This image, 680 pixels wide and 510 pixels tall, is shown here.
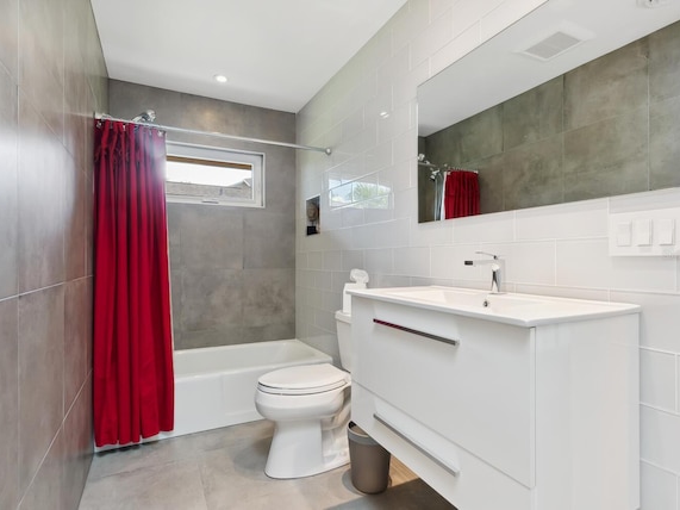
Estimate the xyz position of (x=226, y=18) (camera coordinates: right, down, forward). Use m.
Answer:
(-0.64, -1.32, 2.02)

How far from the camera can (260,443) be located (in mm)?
2166

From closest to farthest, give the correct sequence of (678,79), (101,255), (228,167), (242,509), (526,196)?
1. (678,79)
2. (526,196)
3. (242,509)
4. (101,255)
5. (228,167)

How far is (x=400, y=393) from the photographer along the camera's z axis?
3.94 feet

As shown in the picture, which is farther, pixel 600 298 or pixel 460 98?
pixel 460 98

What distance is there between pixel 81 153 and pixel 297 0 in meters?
1.32

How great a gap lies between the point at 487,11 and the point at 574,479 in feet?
5.30

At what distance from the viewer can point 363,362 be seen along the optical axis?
1.41 m

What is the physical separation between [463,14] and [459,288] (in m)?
1.17

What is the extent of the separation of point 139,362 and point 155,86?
2.07 meters

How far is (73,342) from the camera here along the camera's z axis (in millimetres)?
1475

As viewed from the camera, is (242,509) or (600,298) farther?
(242,509)

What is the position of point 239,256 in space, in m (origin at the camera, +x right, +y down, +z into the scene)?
(-0.86, 0.02, 3.09)

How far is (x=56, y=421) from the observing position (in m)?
1.22

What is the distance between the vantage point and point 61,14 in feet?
4.27

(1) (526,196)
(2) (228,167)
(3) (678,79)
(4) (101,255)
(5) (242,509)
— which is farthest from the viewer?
(2) (228,167)

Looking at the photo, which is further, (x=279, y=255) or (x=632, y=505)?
(x=279, y=255)

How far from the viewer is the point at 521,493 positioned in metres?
0.82

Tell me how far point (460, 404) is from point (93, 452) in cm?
212

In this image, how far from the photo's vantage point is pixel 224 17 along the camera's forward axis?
6.59 ft

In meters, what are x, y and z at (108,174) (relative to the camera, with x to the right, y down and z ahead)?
(-1.34, -0.46, 2.06)

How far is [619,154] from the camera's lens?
109 centimetres

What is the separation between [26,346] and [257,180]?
8.08 feet
